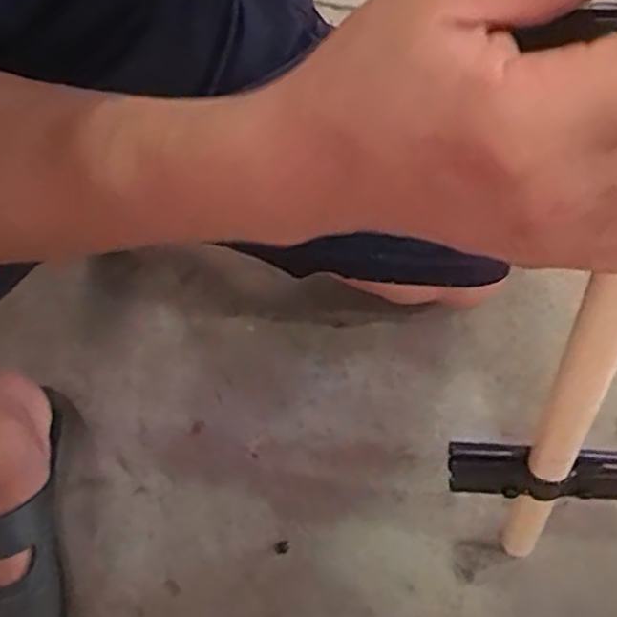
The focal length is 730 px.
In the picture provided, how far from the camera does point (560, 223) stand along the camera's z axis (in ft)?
0.629

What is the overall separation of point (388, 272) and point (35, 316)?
0.377 m

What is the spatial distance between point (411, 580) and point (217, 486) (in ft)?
0.618

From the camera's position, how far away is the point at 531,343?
2.463 ft

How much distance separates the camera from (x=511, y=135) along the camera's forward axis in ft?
0.563

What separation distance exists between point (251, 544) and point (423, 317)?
27.8cm

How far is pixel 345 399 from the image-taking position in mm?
723

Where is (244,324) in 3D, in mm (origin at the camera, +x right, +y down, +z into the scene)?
(-66, 15, 763)

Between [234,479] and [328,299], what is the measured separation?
0.678 ft

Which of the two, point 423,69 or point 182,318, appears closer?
point 423,69

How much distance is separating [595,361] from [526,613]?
0.329 meters

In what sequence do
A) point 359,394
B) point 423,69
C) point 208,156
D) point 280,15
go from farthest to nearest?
point 359,394 → point 280,15 → point 208,156 → point 423,69

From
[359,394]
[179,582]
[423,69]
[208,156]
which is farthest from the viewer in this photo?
[359,394]

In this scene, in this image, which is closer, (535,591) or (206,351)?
(535,591)

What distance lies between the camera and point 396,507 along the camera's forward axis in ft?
2.187

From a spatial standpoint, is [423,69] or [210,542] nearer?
[423,69]

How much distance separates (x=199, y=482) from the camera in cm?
68.3

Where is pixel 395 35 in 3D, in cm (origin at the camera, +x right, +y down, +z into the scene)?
(2.3, -7.2, 18.8)

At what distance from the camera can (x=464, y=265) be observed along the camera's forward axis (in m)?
0.661

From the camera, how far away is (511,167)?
0.570 feet

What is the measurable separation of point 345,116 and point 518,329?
23.52 inches

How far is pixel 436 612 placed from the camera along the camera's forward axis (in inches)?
24.57

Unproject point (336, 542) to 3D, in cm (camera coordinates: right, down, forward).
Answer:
(2.5, 20.2, 65.0)
